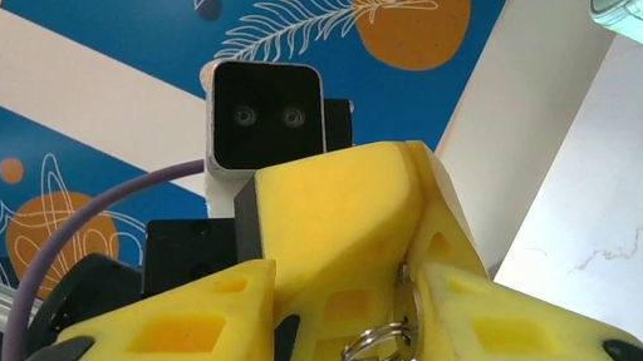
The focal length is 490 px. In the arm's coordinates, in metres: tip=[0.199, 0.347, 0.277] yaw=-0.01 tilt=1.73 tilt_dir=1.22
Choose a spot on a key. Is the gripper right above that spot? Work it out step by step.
Key: at (401, 297)
Going straight down, the gripper lands at: (348, 286)
Offset right in the picture: about 0.000 m
Offset up in the picture: about 0.004 m
Picture right, in the arm's axes = (cos(yaw), sin(yaw)) = (cos(-0.01), sin(-0.01)) = (1.000, -0.010)
Picture up, in the arm's axes = (-sin(yaw), cos(yaw)) = (0.010, 1.000)
Move = offset right * picture right + offset up * picture up = 0.000 * (1.000, -0.010) + 0.004 * (0.010, 1.000) = (0.000, 0.004) m
New position = tip + move = (0.199, 0.347) + (0.000, 0.004) = (0.199, 0.351) m
Length of the move = sqrt(0.000^2 + 0.004^2) = 0.004 m
Lined up (within 0.02 m)? 0.004 < 0.02, so yes
